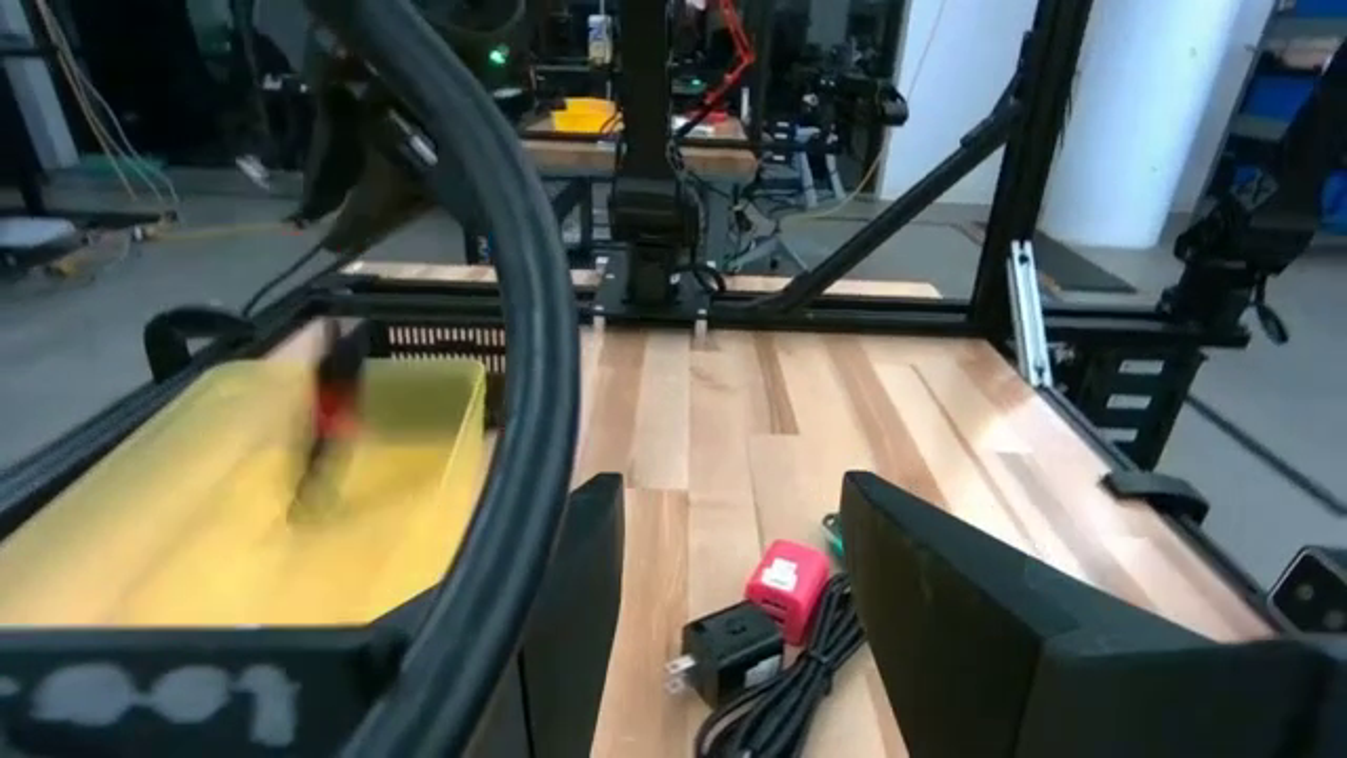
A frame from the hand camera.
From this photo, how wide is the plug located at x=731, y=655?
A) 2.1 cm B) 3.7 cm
B)
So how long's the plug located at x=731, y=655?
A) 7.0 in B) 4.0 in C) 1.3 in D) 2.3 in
D)
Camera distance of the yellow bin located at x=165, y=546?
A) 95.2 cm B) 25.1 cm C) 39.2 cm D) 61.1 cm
C)
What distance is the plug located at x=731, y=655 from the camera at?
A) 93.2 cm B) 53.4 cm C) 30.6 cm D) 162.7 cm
C)
